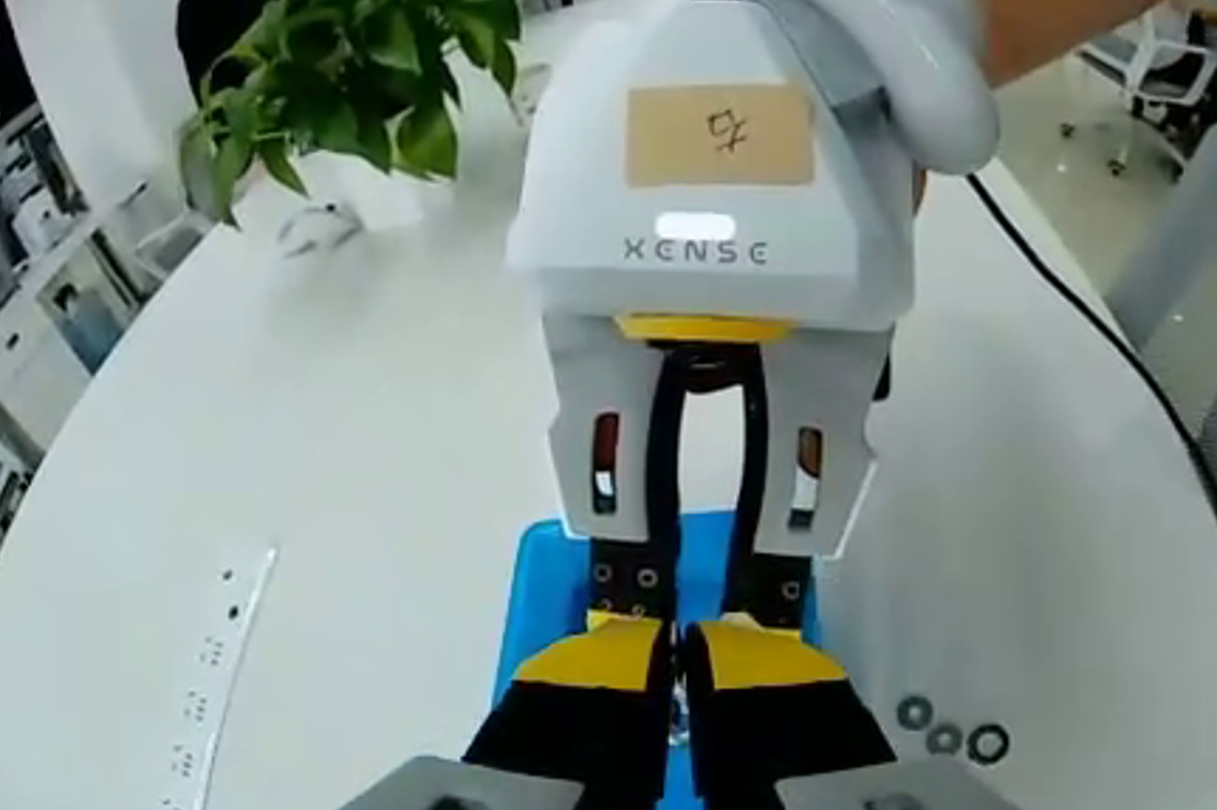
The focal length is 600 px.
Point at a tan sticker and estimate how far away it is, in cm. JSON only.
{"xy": [693, 136], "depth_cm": 8.1}
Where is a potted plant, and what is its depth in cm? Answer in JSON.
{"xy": [340, 74], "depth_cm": 41.2}
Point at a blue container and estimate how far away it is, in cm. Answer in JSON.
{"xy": [546, 605], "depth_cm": 24.0}
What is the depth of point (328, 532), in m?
0.322
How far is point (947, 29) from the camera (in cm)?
7.6
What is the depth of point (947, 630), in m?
0.226
